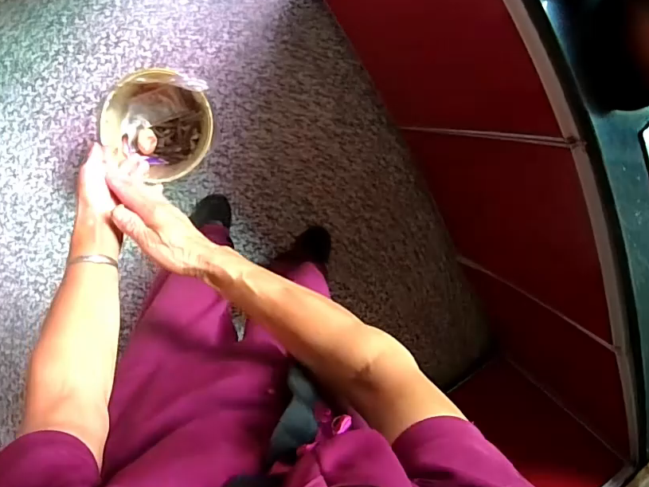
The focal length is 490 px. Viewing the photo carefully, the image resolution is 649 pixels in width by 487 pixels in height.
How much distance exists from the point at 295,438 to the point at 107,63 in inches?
43.14

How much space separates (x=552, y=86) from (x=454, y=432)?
0.480m

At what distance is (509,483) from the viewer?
25.9 centimetres

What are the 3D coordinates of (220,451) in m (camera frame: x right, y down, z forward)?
(-0.067, 0.148, 0.316)

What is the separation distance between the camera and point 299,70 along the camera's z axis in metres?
1.206

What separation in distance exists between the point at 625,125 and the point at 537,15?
0.193 m

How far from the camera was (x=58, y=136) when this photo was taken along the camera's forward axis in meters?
1.102

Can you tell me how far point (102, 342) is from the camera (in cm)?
40.6

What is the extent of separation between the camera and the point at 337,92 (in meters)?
1.251

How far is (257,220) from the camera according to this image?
127.6 centimetres

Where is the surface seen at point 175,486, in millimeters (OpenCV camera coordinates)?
(-85, 156, 271)

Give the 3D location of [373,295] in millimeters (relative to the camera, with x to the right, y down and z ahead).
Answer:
(144, 149, 1405)

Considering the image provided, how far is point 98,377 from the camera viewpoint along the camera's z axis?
38.2 centimetres

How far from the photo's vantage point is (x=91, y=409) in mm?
355

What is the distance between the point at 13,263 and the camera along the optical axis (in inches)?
45.58
